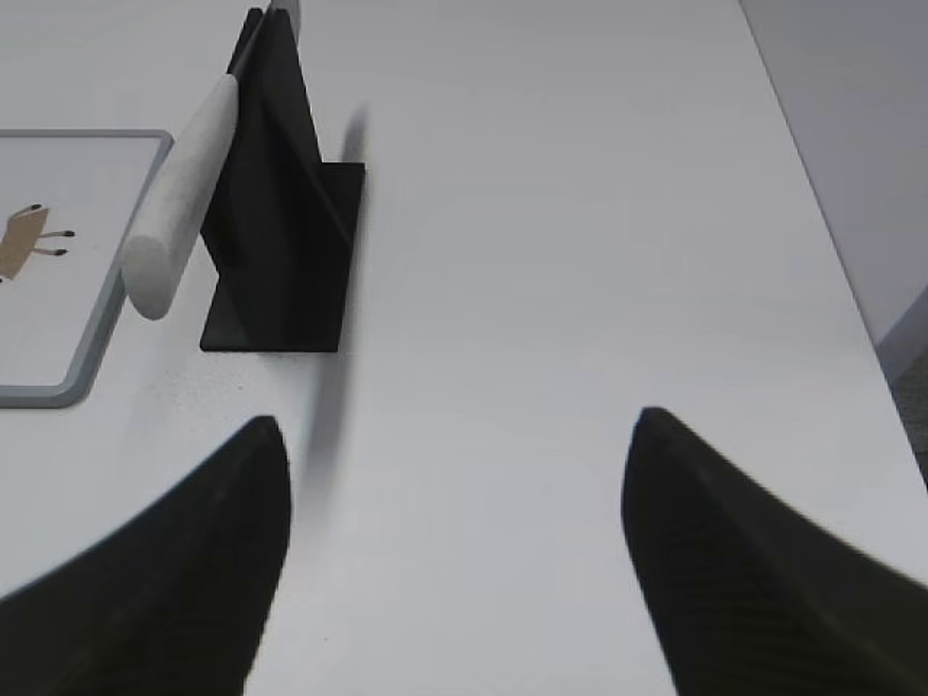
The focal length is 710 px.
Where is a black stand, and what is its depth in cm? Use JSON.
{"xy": [282, 218], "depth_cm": 39.4}
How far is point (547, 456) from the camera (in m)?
0.366
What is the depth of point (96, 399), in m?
0.389
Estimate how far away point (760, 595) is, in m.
0.076
